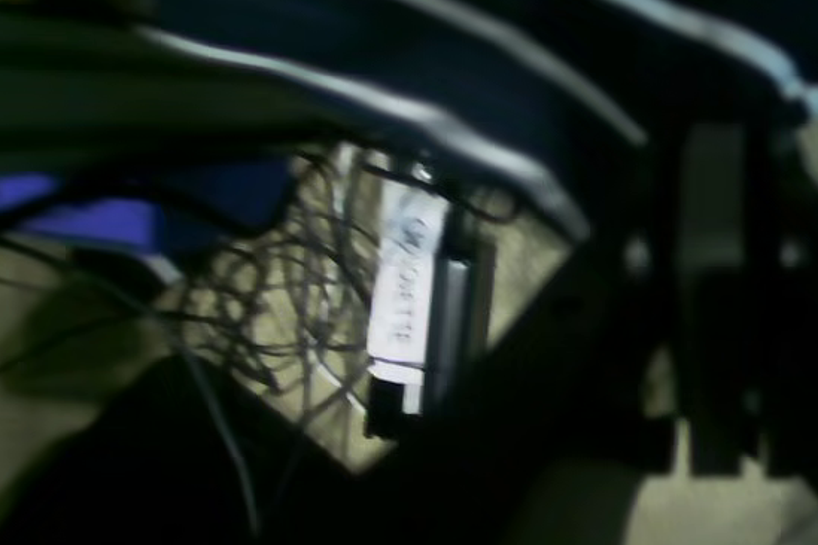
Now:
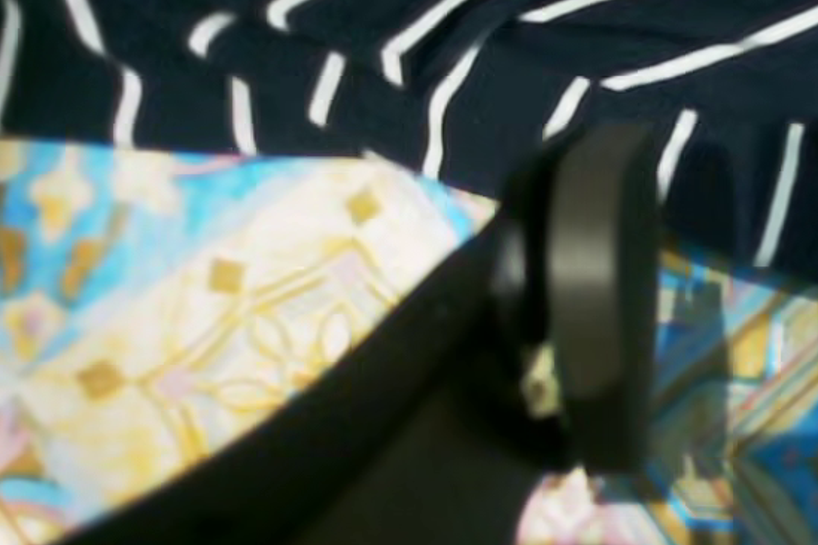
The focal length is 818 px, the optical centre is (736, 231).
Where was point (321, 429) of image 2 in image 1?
on the gripper
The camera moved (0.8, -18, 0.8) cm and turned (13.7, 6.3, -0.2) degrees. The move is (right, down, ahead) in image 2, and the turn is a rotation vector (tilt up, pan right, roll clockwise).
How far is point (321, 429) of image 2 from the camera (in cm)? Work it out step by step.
Match in image 1: it moves with the camera, so can't triangulate
Depth: about 6.7 cm
